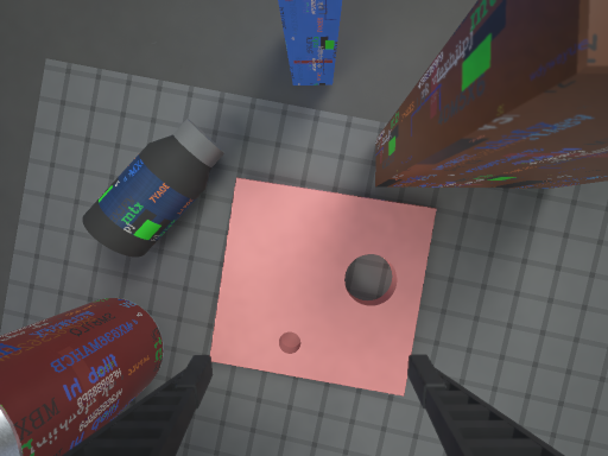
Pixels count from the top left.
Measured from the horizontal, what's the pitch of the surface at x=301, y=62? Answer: 90°
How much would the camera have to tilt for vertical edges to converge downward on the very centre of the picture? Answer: 3°
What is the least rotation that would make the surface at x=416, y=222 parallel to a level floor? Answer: 0°
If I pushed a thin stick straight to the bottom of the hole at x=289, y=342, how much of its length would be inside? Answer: 0.4 inches
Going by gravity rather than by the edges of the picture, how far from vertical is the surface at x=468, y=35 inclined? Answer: 0°
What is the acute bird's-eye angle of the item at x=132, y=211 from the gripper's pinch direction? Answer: 46°
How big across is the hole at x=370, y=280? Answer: 1.4 inches
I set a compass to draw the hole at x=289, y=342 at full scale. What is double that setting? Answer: 0.6 inches
